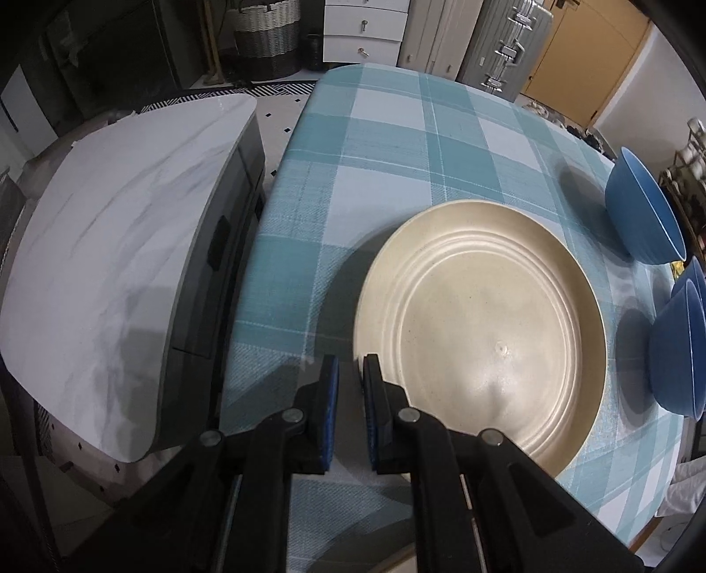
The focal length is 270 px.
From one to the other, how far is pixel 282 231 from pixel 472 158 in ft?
0.632

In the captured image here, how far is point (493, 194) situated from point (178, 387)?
1.229 ft

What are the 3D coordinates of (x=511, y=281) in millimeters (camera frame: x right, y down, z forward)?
(112, -7, 166)

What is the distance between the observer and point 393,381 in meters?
0.136

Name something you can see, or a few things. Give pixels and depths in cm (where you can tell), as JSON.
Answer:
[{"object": "ridged plate", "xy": [481, 331], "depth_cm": 15.4}, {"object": "marble-topped table", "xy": [110, 247]}]

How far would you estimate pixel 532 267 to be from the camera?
0.170m

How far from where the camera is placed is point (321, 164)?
198 mm

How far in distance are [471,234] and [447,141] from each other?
0.123 metres

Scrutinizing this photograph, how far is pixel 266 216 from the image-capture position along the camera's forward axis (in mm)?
177

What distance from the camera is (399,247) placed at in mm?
152

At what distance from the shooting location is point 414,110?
24.0cm

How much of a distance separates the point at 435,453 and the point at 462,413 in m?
0.090

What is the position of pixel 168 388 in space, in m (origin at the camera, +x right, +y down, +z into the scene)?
(-0.187, 0.098, 0.219)

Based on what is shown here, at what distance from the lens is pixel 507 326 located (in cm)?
15.6

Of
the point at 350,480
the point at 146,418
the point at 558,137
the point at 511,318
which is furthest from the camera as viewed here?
the point at 558,137

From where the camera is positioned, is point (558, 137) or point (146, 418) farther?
point (558, 137)

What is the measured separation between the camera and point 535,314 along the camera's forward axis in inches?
6.29

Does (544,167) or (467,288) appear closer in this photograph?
(467,288)
